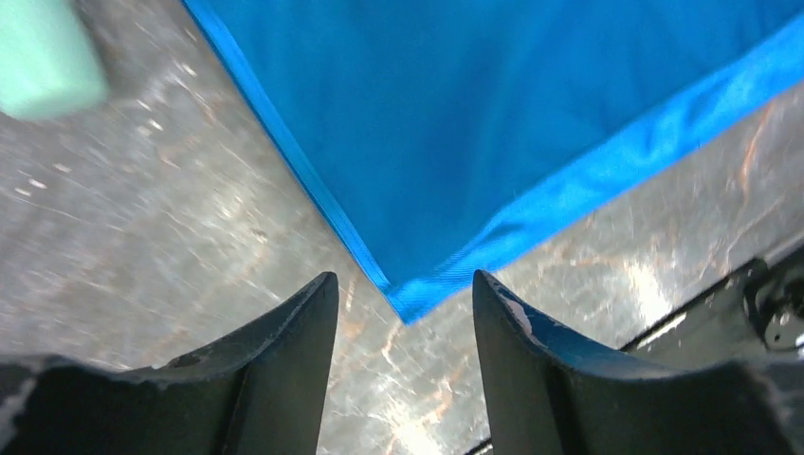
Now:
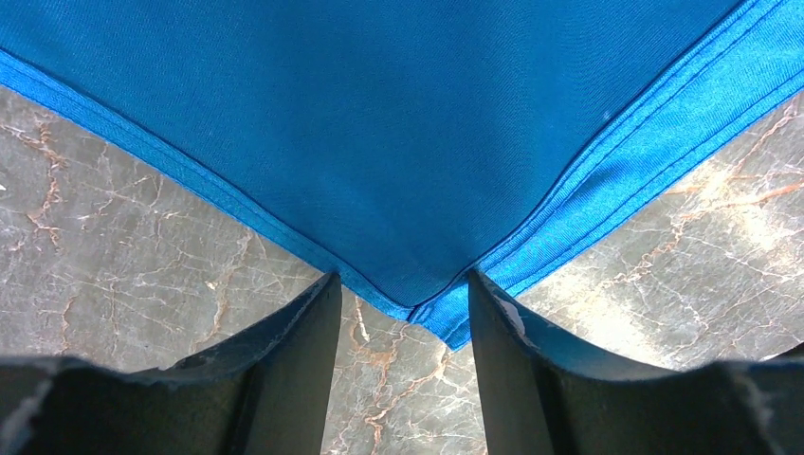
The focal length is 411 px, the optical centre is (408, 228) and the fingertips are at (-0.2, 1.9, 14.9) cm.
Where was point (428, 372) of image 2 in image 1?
[378, 348]
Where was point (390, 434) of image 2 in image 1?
[328, 409]
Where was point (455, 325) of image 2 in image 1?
[411, 308]
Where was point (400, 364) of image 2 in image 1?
[363, 337]
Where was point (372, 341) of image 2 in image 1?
[351, 313]
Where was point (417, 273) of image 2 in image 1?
[401, 261]
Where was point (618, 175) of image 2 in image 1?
[516, 231]
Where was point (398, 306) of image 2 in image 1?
[386, 280]
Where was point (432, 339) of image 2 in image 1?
[392, 319]
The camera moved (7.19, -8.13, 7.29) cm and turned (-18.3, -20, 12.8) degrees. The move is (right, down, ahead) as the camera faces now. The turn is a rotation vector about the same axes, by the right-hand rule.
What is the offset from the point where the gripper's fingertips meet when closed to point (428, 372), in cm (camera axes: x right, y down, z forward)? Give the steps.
In image 1: (378, 348)
Lens distortion: small
Corrected for the turn = (378, 348) rotated by (18.3, 20, -12.8) degrees = (536, 203)
Shift in y = 203 - 372 = -169 px
Pixels from centre = 203 - 228 = -25 px
Depth = (focal length * move down - pixels from centre * move ahead) / shift = (411 * (-8.13) - (-25) * 7.29) / (-169) = (-3341.43 - (-182.25)) / (-169) = -3159.18 / (-169) = 18.7 cm
Right of the camera = (x - centre x) * depth / focal length = (428 - 408) * 18.7 / 411 = 0.9 cm
Down from the camera = (y - centre y) * depth / focal length = (372 - 228) * 18.7 / 411 = 6.6 cm
From the fingertips = (right, down, depth) - fingertips = (0.9, 6.6, 18.7) - (-0.2, 1.9, 14.9) = (1.1, 4.7, 3.8) cm
Between the fingers? no
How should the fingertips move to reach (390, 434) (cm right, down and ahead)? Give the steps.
In image 1: (328, 409)
Lens distortion: small
Corrected for the turn = (328, 409) rotated by (18.3, 20, -12.8) degrees = (499, 264)
Shift in y = 264 - 434 = -170 px
Pixels from centre = 264 - 228 = 36 px
Depth = (focal length * move down - pixels from centre * move ahead) / shift = (411 * (-8.13) - 36 * 7.29) / (-170) = (-3341.43 - 262.44) / (-170) = -3603.87 / (-170) = 21.2 cm
Right of the camera = (x - centre x) * depth / focal length = (390 - 408) * 21.2 / 411 = -0.9 cm
Down from the camera = (y - centre y) * depth / focal length = (434 - 228) * 21.2 / 411 = 10.6 cm
From the fingertips = (right, down, depth) - fingertips = (-0.9, 10.6, 21.2) - (-0.2, 1.9, 14.9) = (-0.7, 8.7, 6.3) cm
Between the fingers? no
